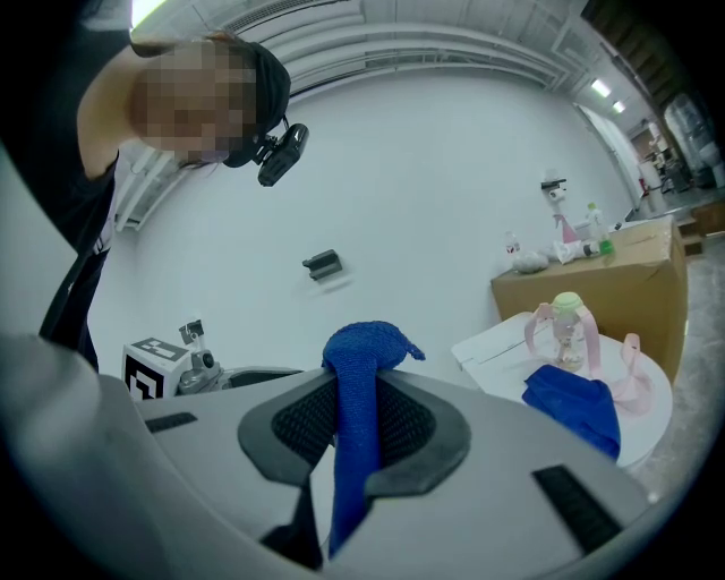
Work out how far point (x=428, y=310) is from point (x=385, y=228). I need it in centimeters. 49.2 cm
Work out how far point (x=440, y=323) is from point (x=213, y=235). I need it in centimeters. 161.4 cm
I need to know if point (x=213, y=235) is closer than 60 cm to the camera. No
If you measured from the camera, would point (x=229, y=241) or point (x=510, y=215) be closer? Point (x=510, y=215)
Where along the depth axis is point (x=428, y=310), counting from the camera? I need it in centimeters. 84.7 cm
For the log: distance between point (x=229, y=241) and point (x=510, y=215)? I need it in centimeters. 183.8 cm
